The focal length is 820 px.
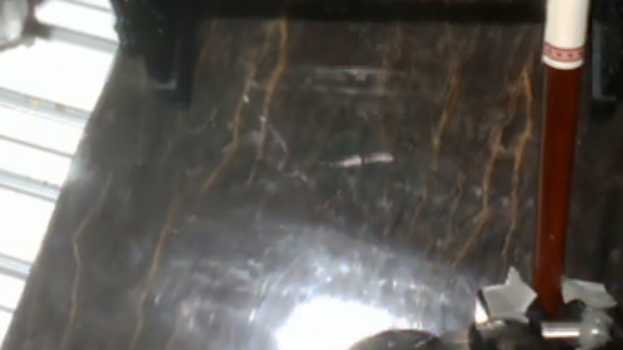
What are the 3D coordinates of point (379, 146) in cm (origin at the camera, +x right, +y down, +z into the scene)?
(3.8, -1.6, 46.2)

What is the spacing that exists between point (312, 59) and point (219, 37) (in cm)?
5.8

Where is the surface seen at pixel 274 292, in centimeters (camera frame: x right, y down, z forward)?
(-2.0, 6.3, 45.6)

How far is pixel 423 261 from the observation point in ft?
1.459

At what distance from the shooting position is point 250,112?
1.573ft

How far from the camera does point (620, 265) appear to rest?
1.397 ft

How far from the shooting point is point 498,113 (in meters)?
0.454

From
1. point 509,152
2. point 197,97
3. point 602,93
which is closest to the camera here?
point 602,93

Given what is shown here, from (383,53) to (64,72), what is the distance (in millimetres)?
189

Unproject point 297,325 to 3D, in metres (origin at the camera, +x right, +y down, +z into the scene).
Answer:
(-0.007, 0.080, 0.450)

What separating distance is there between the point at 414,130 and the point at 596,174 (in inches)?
4.06

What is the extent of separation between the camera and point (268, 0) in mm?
491

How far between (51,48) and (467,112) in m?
0.250

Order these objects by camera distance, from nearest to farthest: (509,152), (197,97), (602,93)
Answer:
(602,93)
(509,152)
(197,97)

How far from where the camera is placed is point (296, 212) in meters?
0.463

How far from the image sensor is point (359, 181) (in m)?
0.460

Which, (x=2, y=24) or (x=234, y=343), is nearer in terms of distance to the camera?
(x=234, y=343)

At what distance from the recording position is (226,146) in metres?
0.478

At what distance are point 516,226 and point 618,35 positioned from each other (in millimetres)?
117

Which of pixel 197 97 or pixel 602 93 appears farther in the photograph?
pixel 197 97

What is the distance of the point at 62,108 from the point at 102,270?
100 mm

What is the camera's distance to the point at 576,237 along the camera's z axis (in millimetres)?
433

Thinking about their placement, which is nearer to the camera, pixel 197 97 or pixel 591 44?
pixel 591 44
